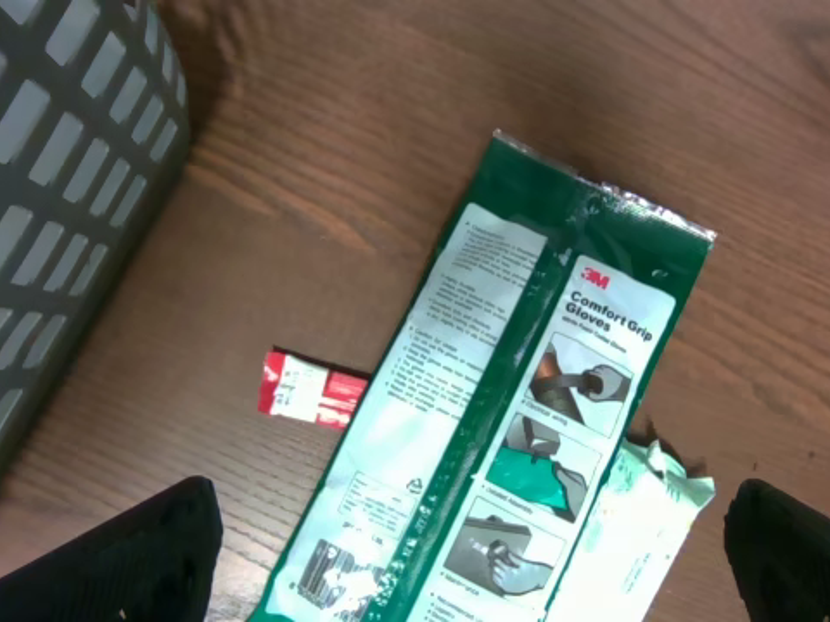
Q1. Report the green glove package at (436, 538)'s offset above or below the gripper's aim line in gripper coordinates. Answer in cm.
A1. Move the gripper 15.5 cm down.

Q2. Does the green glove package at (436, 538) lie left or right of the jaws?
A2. Pretty sure it's left.

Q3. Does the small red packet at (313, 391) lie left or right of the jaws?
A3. Pretty sure it's left.

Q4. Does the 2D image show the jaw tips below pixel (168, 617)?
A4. No.

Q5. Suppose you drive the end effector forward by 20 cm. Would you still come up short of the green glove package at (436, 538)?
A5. no

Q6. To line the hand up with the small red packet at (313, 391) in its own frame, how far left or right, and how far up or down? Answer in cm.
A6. Shift 8.4 cm left and 10.0 cm down.

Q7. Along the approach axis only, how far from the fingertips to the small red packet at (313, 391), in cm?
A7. The small red packet at (313, 391): 18.3 cm.

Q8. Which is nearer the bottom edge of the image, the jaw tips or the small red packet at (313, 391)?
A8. The jaw tips are nearer the bottom of the image than the small red packet at (313, 391).

